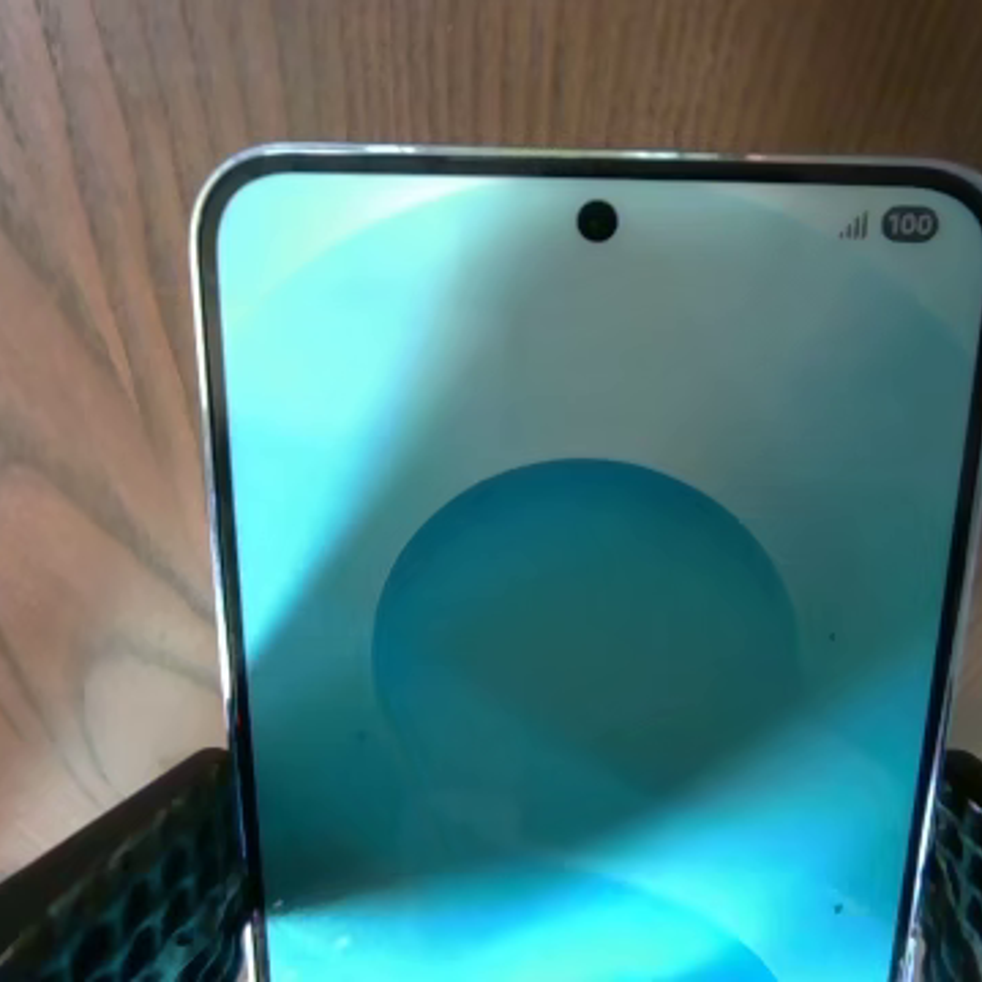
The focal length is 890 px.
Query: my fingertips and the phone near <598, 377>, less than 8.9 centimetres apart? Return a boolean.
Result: true
